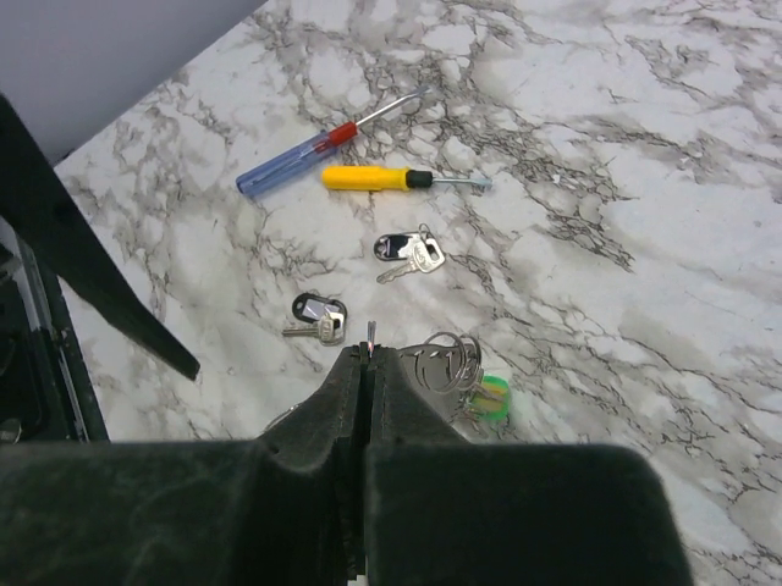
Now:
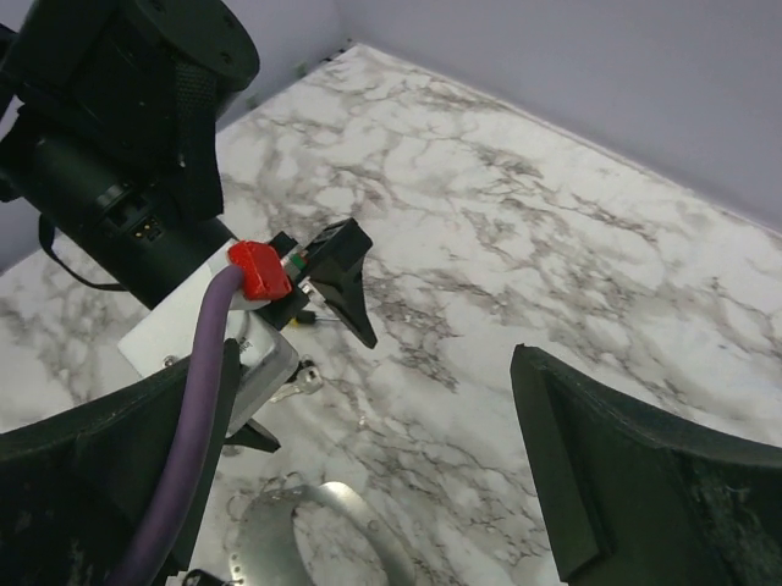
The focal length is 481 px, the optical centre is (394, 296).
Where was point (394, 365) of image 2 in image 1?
[540, 237]
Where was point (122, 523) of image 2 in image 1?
on the gripper
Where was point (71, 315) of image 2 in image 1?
[144, 191]
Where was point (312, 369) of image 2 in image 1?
[430, 242]
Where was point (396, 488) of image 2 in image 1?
[551, 391]
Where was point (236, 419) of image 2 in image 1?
moved
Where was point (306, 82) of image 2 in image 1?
out of view
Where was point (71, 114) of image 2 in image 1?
moved
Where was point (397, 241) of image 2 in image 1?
[536, 83]
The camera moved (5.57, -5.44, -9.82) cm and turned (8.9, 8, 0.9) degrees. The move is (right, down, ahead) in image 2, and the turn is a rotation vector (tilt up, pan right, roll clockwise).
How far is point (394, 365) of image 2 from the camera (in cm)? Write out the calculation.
In image 1: (540, 237)
Lens distortion: small
Corrected for the turn = (540, 237) rotated by (-8.9, -8, -0.9) degrees = (468, 311)
Parallax in x = 468 − 394 = 74 px
Pixels from centre = 468 − 394 = 74 px
Depth = (focal length × move right − pixels from centre × move ahead) ÷ parallax = (481 × 5.57 − 74 × (-9.82)) ÷ 74 = (2679.17 − (-726.68)) ÷ 74 = 3405.85 ÷ 74 = 46.0 cm
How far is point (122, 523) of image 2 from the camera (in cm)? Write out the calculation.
In image 1: it moves with the camera, so can't triangulate
Depth ≈ 8.6 cm
